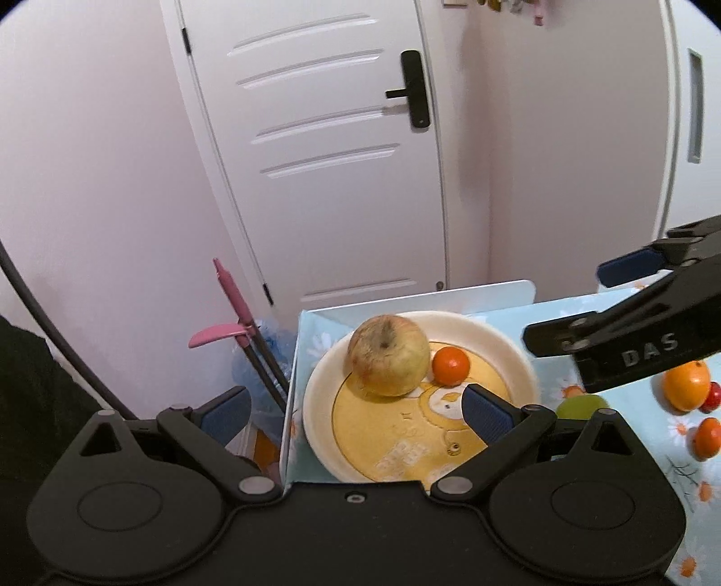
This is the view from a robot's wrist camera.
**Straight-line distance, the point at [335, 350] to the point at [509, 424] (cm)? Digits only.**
23.6

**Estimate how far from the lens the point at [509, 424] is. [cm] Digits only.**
9.8

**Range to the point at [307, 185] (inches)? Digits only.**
43.9

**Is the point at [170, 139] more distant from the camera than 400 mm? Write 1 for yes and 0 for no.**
1

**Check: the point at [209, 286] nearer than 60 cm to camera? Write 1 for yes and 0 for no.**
0

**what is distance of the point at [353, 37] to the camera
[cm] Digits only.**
79.2

